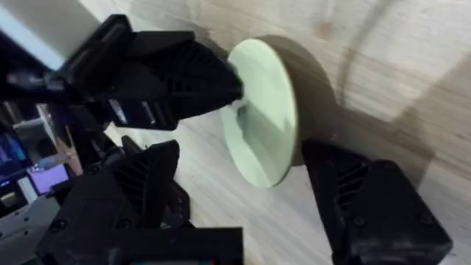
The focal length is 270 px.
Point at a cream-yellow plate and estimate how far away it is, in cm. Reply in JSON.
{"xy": [260, 117], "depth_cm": 20.8}
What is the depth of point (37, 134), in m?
1.80
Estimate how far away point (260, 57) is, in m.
0.19
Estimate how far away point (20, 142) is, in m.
1.65
